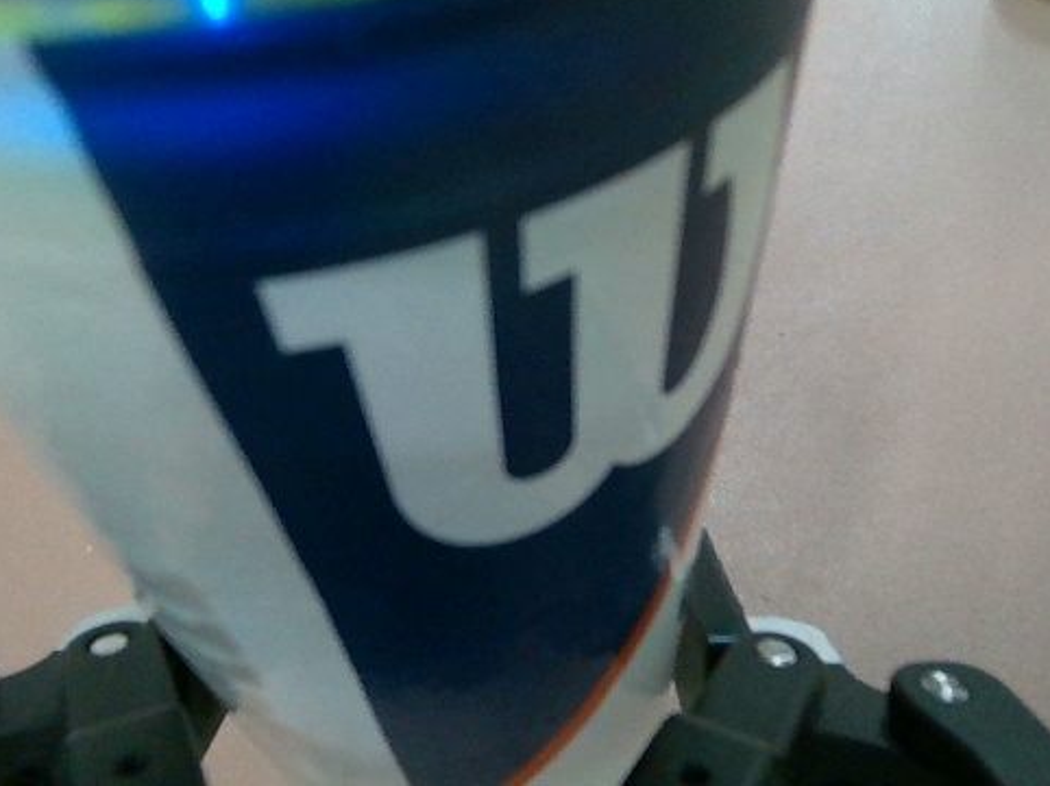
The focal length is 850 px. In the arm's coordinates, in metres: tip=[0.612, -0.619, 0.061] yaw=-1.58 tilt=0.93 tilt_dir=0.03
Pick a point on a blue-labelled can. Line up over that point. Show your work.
Blue-labelled can: at (327, 192)
Where the gripper would land: (467, 591)
Gap right in the image ≈ 0.003 m
Gap up in the image ≈ -0.031 m (as if seen from straight overhead; perspective puts the point's pixel above the landing spot)
Image right, in the arm's axes = (cos(yaw), sin(yaw)) = (cos(-1.58), sin(-1.58)) = (-0.009, -1.000)
Image up, in the arm's axes = (-sin(yaw), cos(yaw)) = (1.000, -0.009)
Move = gap right · image right + gap up · image up = 0.003 · (-0.009, -1.000) + (-0.031) · (1.000, -0.009) = (-0.031, -0.003) m
Target = tip + move = (0.612, -0.619) + (-0.031, -0.003) = (0.581, -0.622) m
Length of the move = √((-0.031)² + (-0.003)²) = 0.031 m
Lined up to begin with (within 0.02 m)? 0.031 ≥ 0.02, so no
